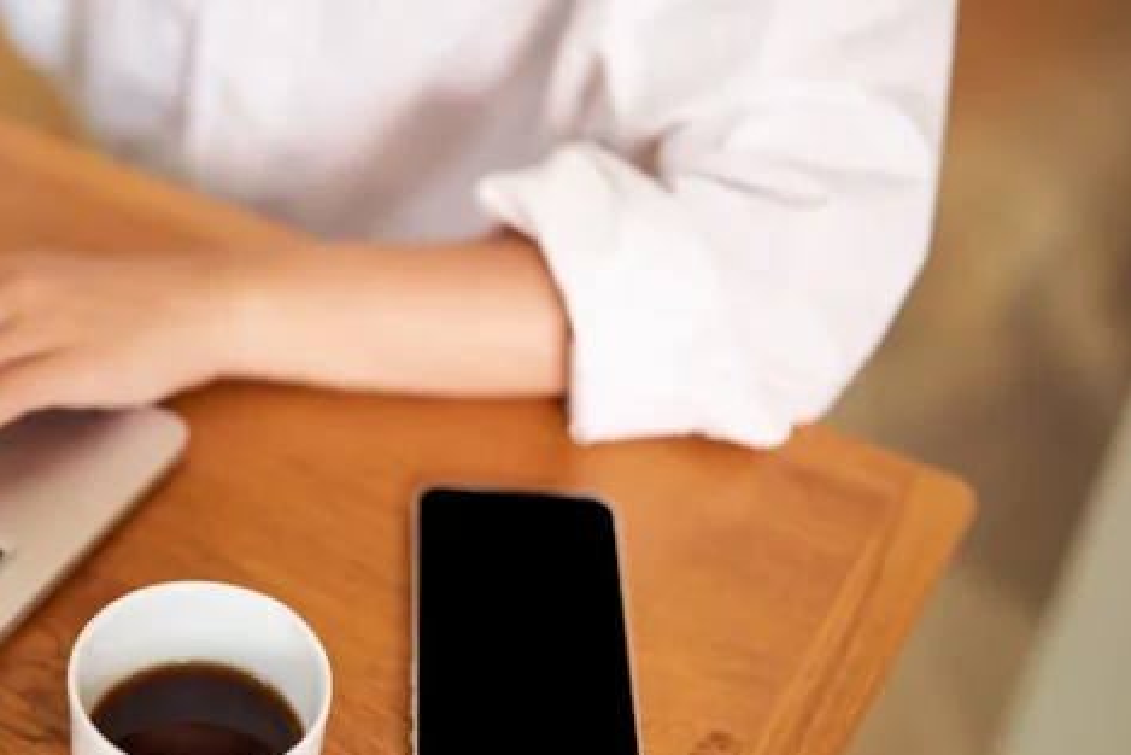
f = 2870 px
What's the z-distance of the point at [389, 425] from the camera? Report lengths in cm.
Approximately 120.0cm.
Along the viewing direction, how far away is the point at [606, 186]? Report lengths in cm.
Approximately 120.8cm.
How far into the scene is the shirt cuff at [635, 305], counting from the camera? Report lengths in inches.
Approximately 46.7in.
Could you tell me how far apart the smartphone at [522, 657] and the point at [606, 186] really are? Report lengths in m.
Approximately 0.229m.
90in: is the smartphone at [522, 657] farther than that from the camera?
No.
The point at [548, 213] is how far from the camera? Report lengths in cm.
Approximately 120.5cm.
